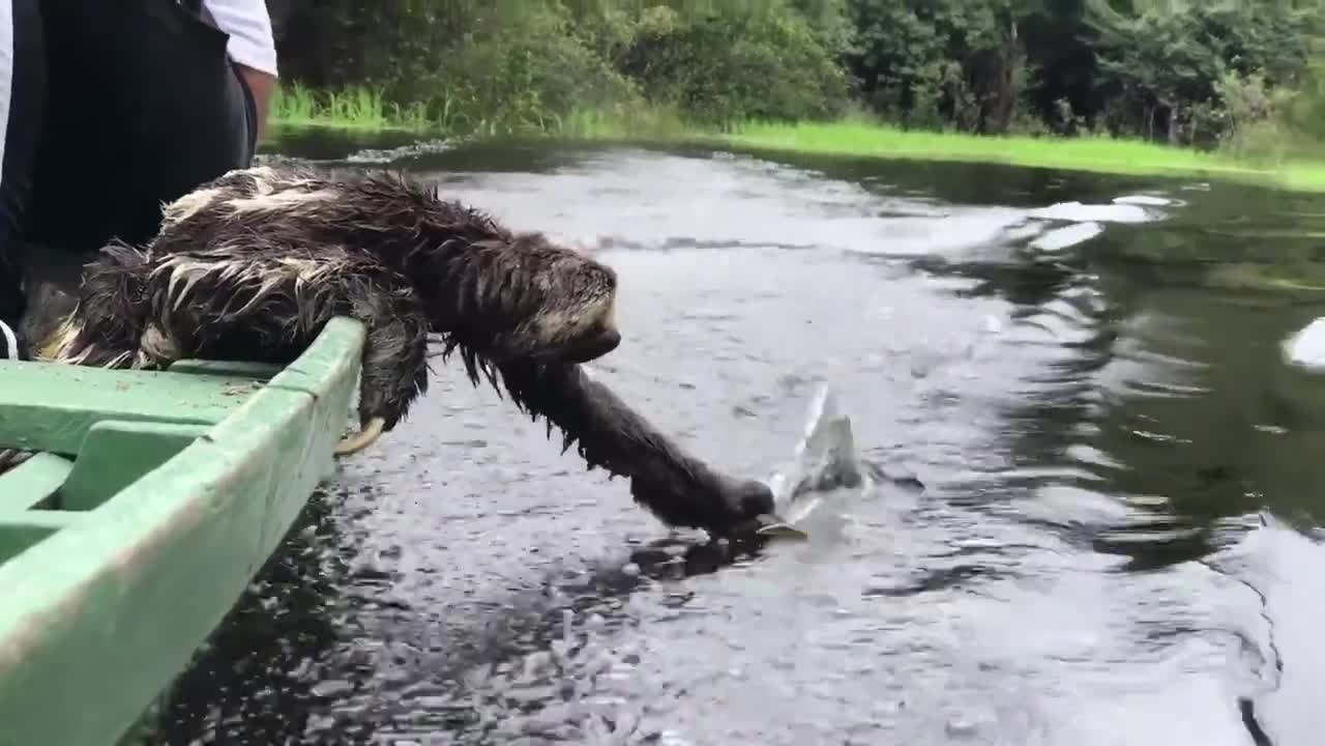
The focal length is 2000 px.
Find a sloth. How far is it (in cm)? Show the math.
Location: (405, 298)
Opposite edges: (113, 240), (765, 485)
Span in pixels = sqrt((765 - 113)**2 + (485 - 240)**2) = 697 px
Actual span ~ 68.0 cm
Depth = focal length * actual span / span in pixels = 2000 * 68.0 / 697 = 195.1 cm
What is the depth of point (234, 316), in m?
1.765
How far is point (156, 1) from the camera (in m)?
2.133
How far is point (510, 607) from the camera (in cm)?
209.2
